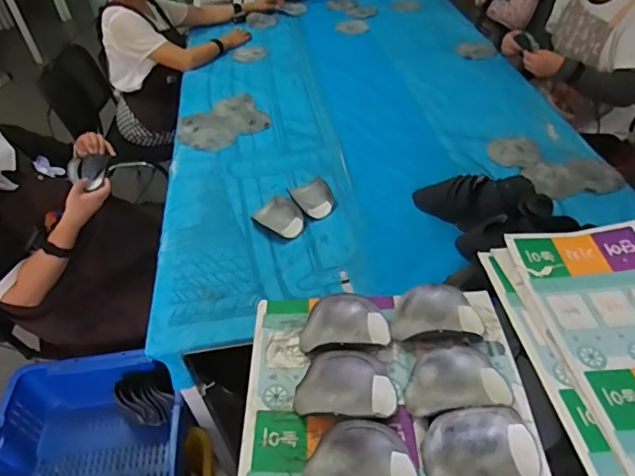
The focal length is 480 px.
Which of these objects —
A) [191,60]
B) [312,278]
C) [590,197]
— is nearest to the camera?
[312,278]

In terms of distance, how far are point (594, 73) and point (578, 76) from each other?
46 millimetres

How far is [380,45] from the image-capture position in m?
2.000

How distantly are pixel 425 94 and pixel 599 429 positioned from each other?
4.243 ft

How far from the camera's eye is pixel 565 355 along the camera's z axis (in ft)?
2.287

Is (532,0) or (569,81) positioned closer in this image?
(569,81)

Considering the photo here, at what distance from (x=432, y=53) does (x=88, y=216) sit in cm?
142.9

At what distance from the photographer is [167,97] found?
2072 millimetres

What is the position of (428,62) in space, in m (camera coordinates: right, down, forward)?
(0.426, -0.674, 1.856)

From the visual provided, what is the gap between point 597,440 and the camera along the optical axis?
610 millimetres

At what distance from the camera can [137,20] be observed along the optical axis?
1.861 meters

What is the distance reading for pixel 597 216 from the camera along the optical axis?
1.149m

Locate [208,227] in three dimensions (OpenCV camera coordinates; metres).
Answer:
(-0.282, -0.028, 1.255)

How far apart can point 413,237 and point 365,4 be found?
1625 mm

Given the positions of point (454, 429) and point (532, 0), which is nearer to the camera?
point (454, 429)

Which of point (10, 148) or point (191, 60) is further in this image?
point (191, 60)

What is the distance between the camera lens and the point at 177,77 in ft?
6.618

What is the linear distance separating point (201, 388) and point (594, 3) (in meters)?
1.712

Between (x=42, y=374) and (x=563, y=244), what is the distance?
4.023 ft

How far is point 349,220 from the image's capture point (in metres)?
1.222

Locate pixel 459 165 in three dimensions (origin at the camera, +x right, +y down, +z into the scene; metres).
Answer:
(0.401, -0.204, 1.372)

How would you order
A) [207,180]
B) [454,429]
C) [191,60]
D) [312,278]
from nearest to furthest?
[454,429] → [312,278] → [207,180] → [191,60]

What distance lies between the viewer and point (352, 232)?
46.93 inches
